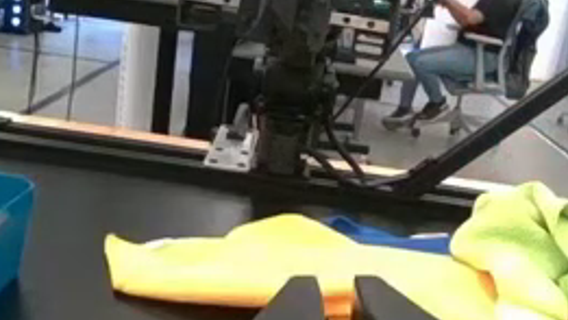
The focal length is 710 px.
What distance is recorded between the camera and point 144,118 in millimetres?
2092

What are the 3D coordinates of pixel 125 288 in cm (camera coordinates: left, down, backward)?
(11.4, 9.2, -49.9)

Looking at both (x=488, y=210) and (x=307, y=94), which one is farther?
(x=307, y=94)

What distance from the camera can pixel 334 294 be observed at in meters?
0.494

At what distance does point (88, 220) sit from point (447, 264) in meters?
0.308

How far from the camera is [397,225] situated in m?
0.705

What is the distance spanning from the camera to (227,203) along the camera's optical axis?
2.295ft

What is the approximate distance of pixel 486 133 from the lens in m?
0.750

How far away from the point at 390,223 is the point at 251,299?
0.256 meters

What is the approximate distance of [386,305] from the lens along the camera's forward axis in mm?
92

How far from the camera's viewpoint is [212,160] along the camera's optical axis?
77.7 cm

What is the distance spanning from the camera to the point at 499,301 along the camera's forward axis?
0.492m

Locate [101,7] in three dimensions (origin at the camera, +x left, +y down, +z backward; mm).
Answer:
(356, -295, -1378)

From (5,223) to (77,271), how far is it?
85mm

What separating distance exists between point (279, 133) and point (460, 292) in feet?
1.031

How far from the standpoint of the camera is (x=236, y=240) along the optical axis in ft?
1.811

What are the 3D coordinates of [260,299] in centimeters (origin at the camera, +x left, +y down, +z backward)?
(1.7, 9.8, -49.2)

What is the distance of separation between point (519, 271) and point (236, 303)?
0.203 meters

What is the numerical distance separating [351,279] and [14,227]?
237 mm
